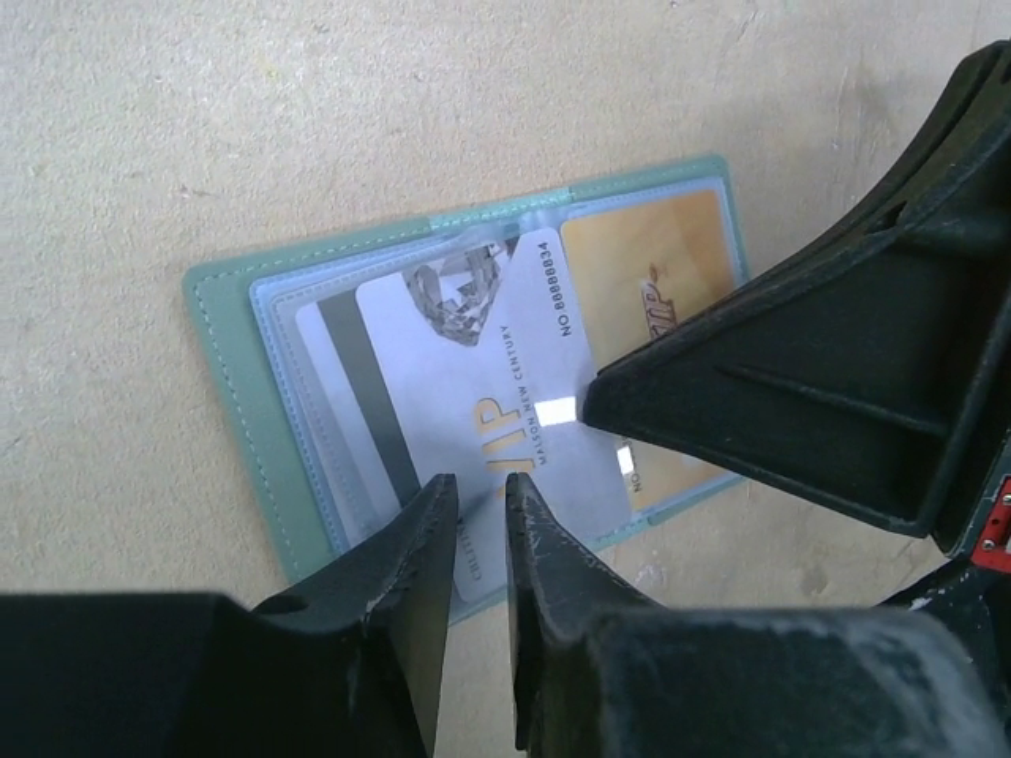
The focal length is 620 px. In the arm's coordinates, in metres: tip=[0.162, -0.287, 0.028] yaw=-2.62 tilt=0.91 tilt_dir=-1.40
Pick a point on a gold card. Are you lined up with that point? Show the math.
Gold card: at (651, 261)
Where the gripper would land if lowered vertically: (463, 481)
Gap right in the picture ≈ 0.058 m
Gap up in the picture ≈ 0.061 m
Picture right, in the arm's axes = (cos(yaw), sin(yaw)) = (cos(-2.62), sin(-2.62)) = (-0.867, -0.498)
Picture up, in the arm's axes = (-sin(yaw), cos(yaw)) = (0.498, -0.867)
Move = gap right × picture right + gap up × picture up = 0.058 × (-0.867, -0.498) + 0.061 × (0.498, -0.867) = (-0.020, -0.082) m
Goal = tip + move = (0.162, -0.287) + (-0.020, -0.082) = (0.142, -0.369) m
Distance to move = √((-0.020)² + (-0.082)²) = 0.084 m
Lined up (within 0.02 m)? 0.084 ≥ 0.02, so no
